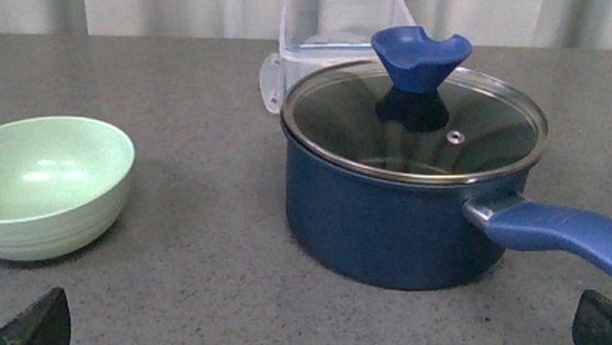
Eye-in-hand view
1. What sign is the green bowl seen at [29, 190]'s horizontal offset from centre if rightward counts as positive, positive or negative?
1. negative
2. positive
1
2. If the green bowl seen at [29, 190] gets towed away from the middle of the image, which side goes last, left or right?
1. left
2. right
2
